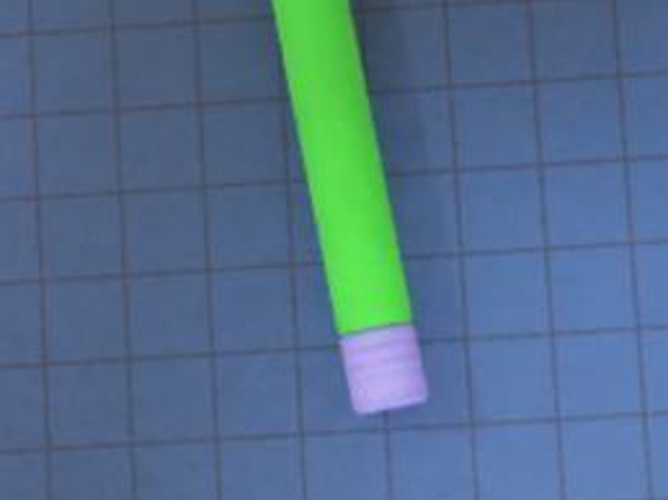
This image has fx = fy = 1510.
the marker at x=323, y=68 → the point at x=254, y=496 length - 78 millimeters
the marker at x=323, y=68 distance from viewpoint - 266 millimeters
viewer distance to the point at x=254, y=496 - 273 millimeters
